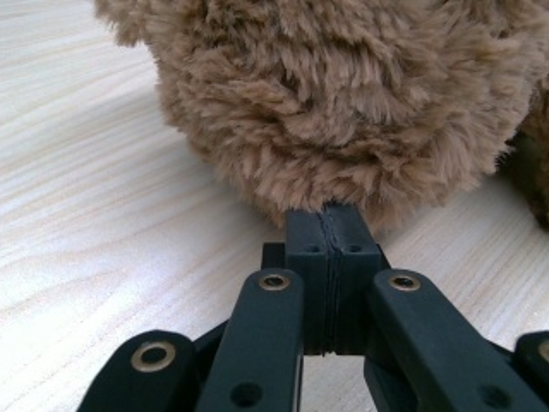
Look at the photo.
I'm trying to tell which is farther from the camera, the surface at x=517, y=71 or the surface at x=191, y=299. surface at x=191, y=299
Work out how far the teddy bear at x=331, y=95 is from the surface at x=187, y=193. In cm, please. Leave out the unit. 8.7
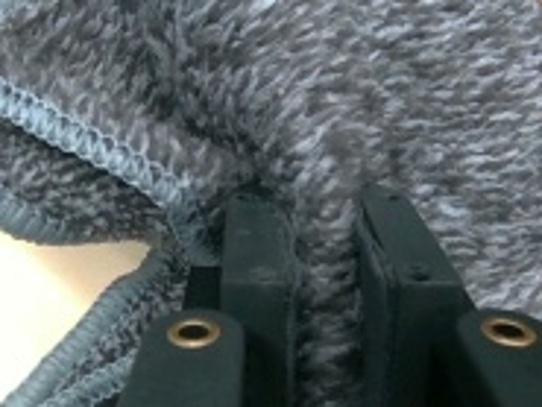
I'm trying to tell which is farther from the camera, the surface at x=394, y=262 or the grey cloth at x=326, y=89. grey cloth at x=326, y=89
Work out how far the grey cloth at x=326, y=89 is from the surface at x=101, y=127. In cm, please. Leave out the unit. 4.0
